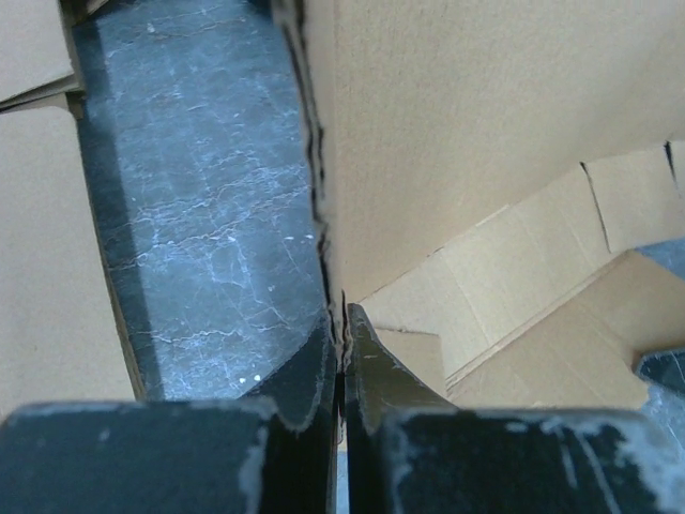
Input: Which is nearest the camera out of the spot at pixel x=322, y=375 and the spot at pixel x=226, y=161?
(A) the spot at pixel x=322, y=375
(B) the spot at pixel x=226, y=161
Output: A
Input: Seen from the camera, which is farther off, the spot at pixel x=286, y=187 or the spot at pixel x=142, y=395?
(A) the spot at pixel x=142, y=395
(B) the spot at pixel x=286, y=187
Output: B
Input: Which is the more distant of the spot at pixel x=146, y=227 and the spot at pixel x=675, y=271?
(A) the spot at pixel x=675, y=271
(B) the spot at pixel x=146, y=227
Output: A
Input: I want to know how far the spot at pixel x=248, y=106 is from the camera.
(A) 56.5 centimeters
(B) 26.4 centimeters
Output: B
